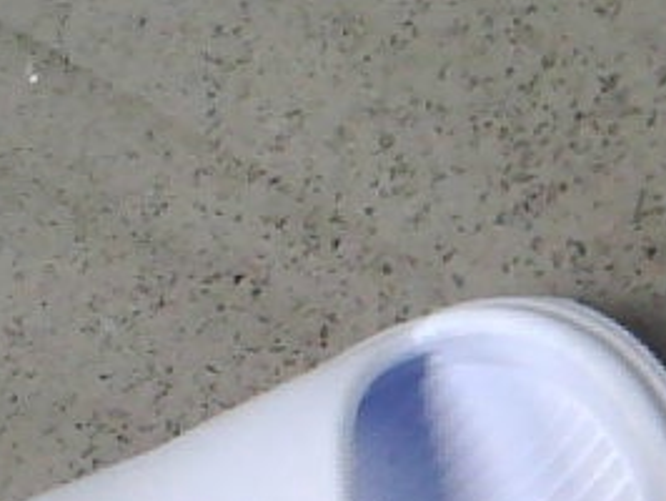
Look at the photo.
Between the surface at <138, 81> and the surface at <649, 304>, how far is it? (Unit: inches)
7.8 inches
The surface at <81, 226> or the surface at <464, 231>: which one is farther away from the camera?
the surface at <81, 226>
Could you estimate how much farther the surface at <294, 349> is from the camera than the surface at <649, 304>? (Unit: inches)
2.5 inches
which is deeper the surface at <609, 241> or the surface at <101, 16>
the surface at <101, 16>
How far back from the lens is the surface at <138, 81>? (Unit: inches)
14.1 inches
